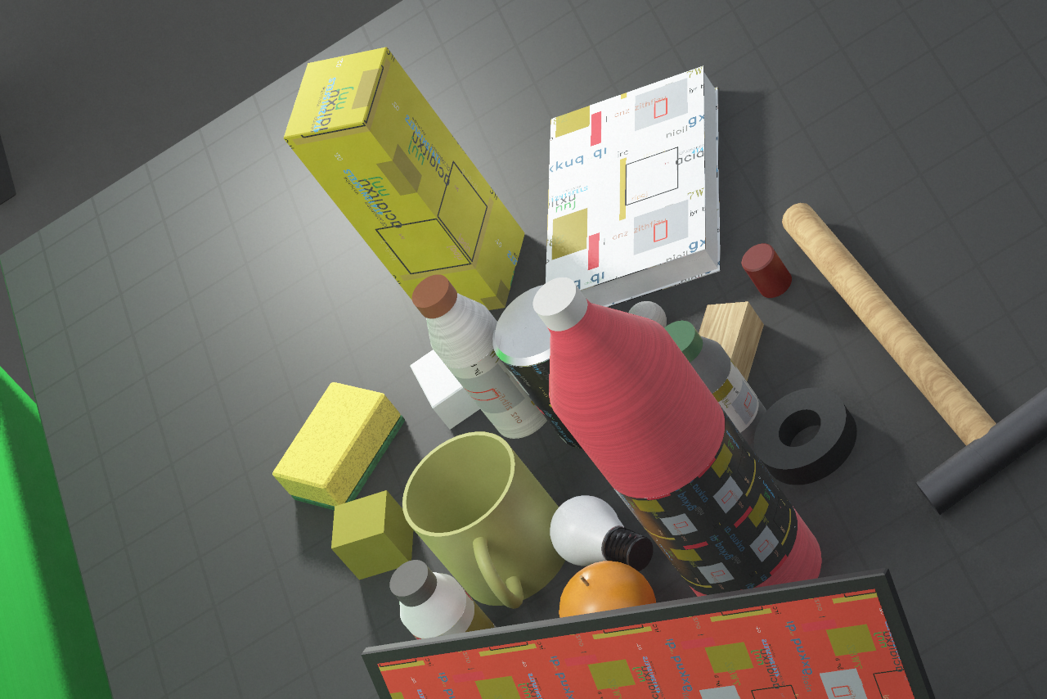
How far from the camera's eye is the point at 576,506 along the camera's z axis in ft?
7.61

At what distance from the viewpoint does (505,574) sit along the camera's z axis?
91.96 inches

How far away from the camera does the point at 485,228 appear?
254.5 centimetres

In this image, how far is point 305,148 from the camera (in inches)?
96.40

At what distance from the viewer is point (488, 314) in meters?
2.40

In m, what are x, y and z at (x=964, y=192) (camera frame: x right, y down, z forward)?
(0.318, -0.113, 2.397)

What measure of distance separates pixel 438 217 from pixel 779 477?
0.36 meters

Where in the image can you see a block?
(371, 534)

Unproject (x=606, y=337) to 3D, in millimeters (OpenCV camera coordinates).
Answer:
(52, -7, 2070)

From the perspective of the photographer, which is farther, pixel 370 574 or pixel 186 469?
pixel 186 469

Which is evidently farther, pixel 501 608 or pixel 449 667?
pixel 501 608

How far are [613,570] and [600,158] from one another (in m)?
0.43

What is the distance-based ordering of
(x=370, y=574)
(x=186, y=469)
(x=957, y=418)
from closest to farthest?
(x=957, y=418) < (x=370, y=574) < (x=186, y=469)

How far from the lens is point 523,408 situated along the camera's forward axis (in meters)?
2.44

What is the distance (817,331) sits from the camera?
2382mm

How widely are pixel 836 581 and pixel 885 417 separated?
369mm

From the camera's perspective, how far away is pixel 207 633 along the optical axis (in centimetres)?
249.0

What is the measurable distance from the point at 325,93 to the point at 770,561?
517mm
